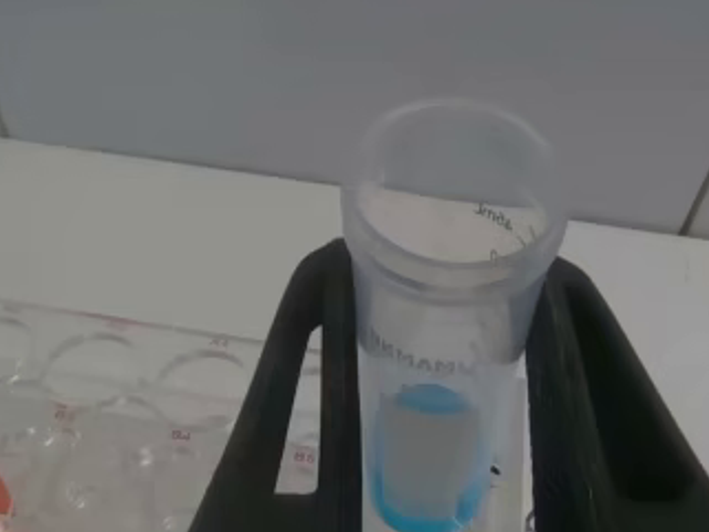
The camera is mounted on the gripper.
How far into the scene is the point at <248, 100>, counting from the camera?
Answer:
About 38.9 cm.
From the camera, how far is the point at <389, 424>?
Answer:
About 12.8 cm.
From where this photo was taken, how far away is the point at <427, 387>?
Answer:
That's 11.8 cm.
